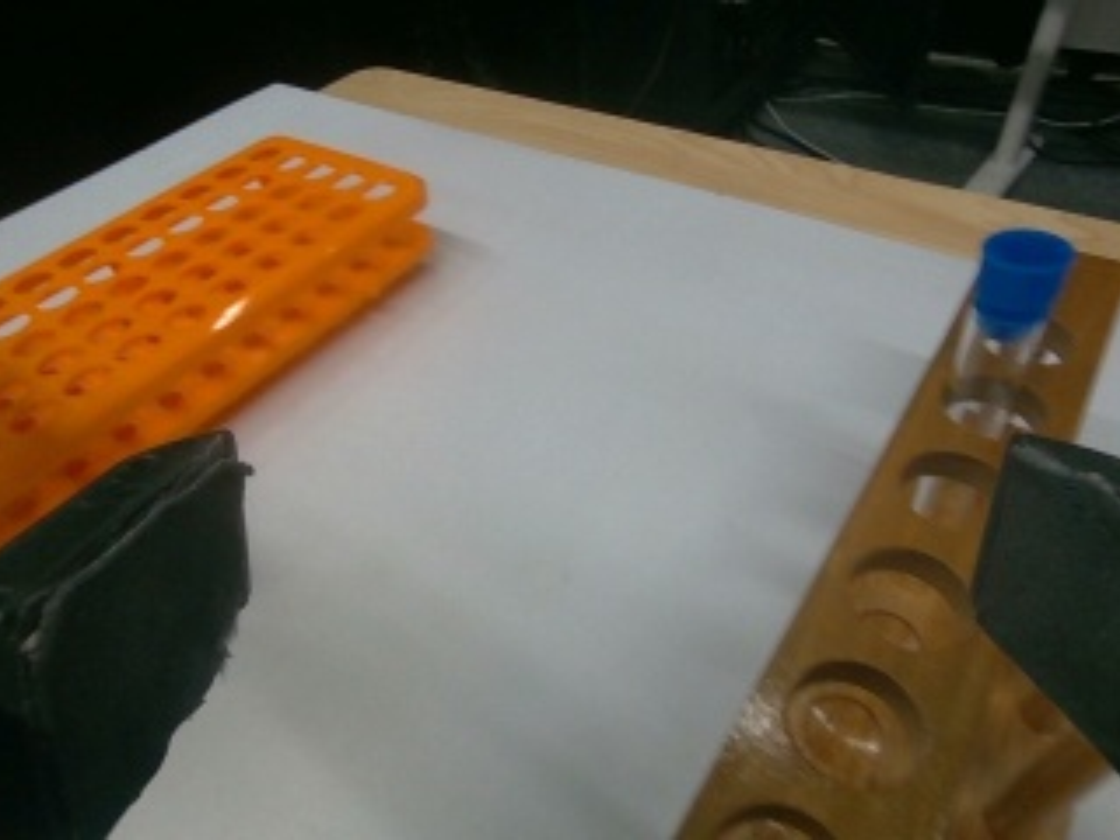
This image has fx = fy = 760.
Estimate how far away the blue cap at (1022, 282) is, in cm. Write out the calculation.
Real size ≈ 2.2 cm
Edges: (1010, 338), (1034, 232)
Apparent size = √((1034 − 1010)² + (338 − 232)²) = 109 px
Distance from the camera = focal length × real size ÷ apparent size = 760 × 2.2 ÷ 109 = 15.3 cm
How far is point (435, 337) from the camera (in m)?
0.356
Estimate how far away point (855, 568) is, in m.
0.152
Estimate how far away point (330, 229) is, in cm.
34.6
